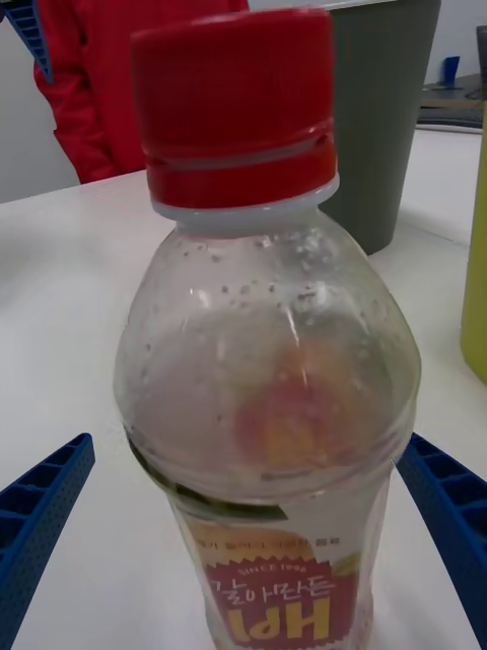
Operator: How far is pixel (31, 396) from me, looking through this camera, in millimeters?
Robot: 312 millimeters
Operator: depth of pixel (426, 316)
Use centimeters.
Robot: 34.3 centimeters
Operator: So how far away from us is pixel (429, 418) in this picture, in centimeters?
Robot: 25.2 centimeters
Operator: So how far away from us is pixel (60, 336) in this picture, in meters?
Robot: 0.382 meters
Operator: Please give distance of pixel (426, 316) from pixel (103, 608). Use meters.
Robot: 0.309 meters
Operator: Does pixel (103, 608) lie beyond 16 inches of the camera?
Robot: no
